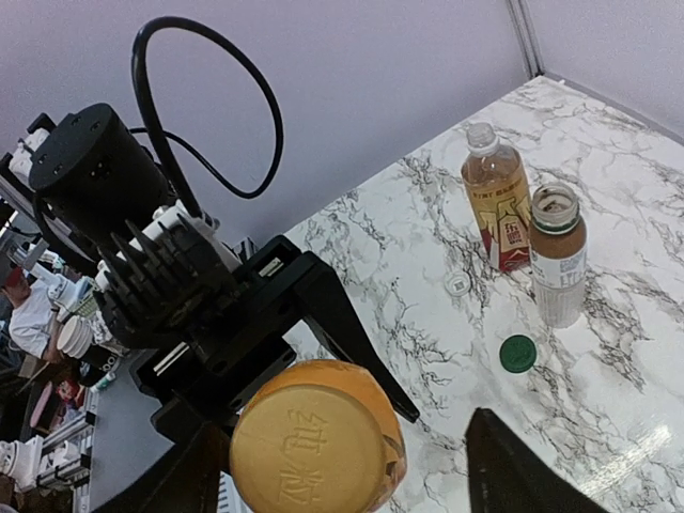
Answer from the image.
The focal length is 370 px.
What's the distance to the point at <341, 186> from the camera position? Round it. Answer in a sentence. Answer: The estimated depth of the point at <341, 186> from the camera is 29 inches.
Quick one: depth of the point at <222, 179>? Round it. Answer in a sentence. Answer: Looking through the camera, the point at <222, 179> is about 26 inches away.
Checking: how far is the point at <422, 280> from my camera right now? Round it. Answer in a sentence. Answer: The range from the camera to the point at <422, 280> is 19 inches.
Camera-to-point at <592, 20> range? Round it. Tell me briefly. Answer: The depth of the point at <592, 20> is 16 inches.
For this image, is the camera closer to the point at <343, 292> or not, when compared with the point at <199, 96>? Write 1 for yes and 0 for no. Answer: 1
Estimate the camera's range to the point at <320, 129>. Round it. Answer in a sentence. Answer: The distance between the camera and the point at <320, 129> comes out to 26 inches.
